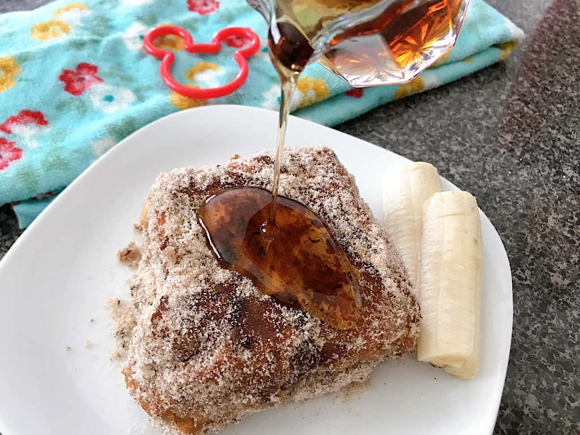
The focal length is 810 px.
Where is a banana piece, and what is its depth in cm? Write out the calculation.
Position in the image: (450, 284)
Edge pixels: (450, 193), (452, 374)
Apparent size = √((452 − 450)² + (374 − 193)²) = 181 px
Real size ≈ 8.9 cm
Distance = focal length × real size / apparent size = 810 × 8.9 / 181 = 39.8 cm
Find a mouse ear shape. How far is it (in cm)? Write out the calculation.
Position in the image: (203, 50)
Edge pixels: (145, 50), (251, 55)
Apparent size = √((251 − 145)² + (55 − 50)²) = 106 px
Real size ≈ 6.8 cm
Distance = focal length × real size / apparent size = 810 × 6.8 / 106 = 52.0 cm
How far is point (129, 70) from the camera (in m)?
0.514
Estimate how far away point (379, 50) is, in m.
0.344
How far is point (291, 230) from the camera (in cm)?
38.7
